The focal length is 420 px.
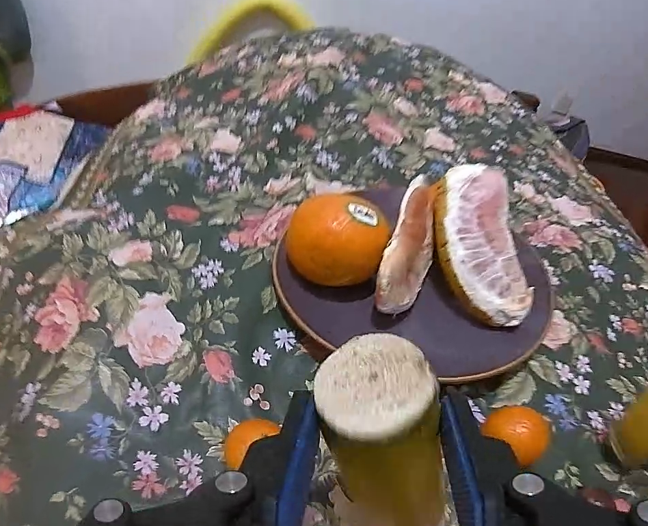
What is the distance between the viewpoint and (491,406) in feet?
0.73

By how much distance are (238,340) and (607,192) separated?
75.56 inches

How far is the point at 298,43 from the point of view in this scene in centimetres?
57.9

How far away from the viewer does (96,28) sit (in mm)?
1158

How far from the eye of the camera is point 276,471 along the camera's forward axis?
8.3cm

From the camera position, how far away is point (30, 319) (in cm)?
23.6

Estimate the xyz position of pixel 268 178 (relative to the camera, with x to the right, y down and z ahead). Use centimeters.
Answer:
(-5.4, -8.1, 39.9)

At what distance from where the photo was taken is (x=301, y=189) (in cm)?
36.3

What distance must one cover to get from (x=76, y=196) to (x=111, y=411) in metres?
0.35

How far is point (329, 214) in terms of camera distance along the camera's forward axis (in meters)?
0.25

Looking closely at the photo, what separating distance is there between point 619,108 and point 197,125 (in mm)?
1956

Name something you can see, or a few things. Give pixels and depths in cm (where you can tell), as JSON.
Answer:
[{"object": "quilt", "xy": [6, 164]}, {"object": "floral cloth", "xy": [108, 335], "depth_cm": 22.1}]

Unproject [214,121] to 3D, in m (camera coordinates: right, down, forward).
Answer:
(-0.139, -0.175, 0.491)

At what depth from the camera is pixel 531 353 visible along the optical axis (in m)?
0.23

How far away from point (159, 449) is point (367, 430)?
0.464ft

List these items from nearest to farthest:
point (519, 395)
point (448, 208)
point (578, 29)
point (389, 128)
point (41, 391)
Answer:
1. point (41, 391)
2. point (519, 395)
3. point (448, 208)
4. point (389, 128)
5. point (578, 29)

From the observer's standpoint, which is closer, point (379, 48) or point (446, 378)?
point (446, 378)

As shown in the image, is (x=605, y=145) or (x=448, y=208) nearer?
(x=448, y=208)
